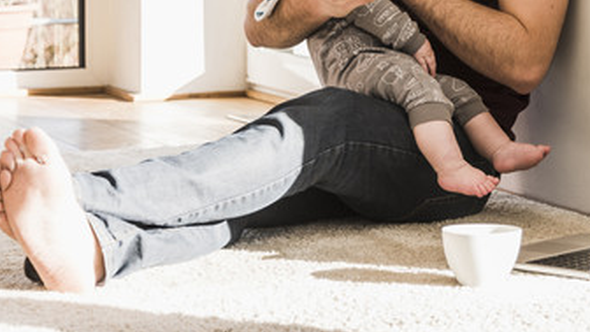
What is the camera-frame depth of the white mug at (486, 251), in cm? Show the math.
Edge pixels: (442, 245), (521, 245)
Real span parallel to the image plane ≈ 10.9 cm
Apparent span = 521 - 442 = 79 px
Focal length ≈ 2050 px
Distance from the camera = focal length · real span / apparent span = 2050 · 10.9 / 79 = 282.8 cm
